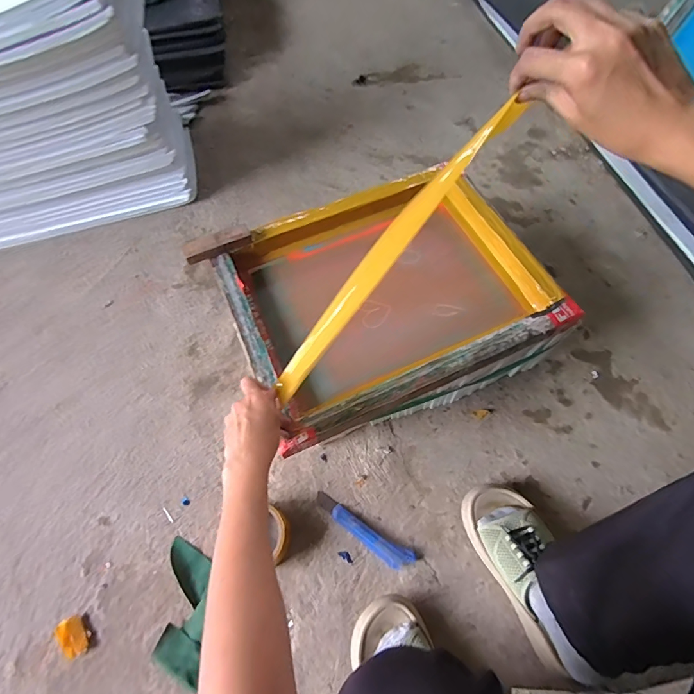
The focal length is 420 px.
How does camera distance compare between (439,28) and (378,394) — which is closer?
(378,394)

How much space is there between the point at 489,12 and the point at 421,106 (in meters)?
0.44

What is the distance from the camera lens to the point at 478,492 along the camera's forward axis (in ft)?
1.99

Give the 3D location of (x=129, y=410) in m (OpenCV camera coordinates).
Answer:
(-0.371, 0.109, 0.714)

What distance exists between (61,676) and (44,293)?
647 mm

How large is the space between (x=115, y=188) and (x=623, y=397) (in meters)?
1.04

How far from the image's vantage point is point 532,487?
2.130 feet

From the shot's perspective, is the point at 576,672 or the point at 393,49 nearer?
the point at 576,672

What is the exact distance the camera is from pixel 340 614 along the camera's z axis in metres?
0.57

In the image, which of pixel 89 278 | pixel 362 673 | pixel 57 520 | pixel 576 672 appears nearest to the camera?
pixel 362 673

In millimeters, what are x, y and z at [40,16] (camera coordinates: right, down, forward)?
(-424, -458, 578)

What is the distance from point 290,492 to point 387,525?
6.10 inches

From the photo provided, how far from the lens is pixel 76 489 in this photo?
2.138ft

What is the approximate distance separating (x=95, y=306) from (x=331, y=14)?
1181mm

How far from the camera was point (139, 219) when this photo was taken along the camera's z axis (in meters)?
0.92

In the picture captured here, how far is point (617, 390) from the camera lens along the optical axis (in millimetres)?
709

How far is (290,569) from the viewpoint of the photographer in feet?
1.95

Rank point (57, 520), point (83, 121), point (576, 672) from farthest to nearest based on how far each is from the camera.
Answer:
1. point (83, 121)
2. point (57, 520)
3. point (576, 672)

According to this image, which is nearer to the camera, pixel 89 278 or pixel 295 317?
pixel 295 317

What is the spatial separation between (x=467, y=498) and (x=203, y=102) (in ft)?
3.78

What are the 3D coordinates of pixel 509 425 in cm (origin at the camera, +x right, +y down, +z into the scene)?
(26.7, 12.9, 68.7)

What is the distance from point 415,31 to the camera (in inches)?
47.90

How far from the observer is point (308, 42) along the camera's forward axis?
1257mm
